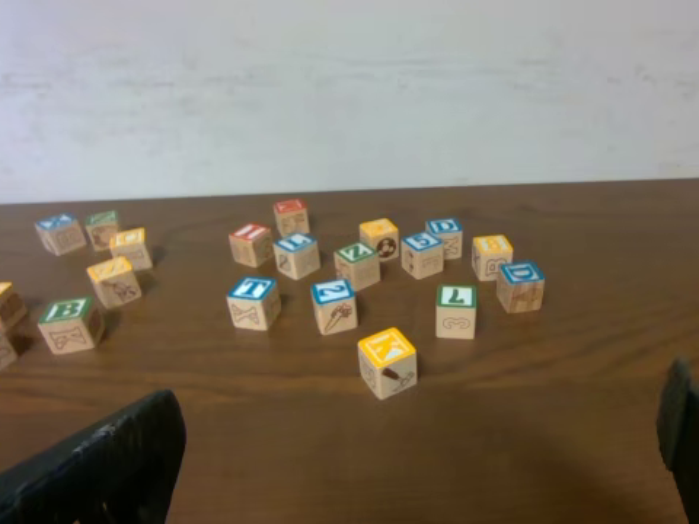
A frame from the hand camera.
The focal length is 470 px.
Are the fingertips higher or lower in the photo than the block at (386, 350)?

lower

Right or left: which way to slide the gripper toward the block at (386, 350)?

left

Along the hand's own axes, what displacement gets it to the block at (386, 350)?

left by 0.8 in, then down by 4.3 in, then forward by 7.3 in

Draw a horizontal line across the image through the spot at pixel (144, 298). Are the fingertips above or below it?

below

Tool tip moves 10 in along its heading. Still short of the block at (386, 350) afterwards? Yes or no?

no

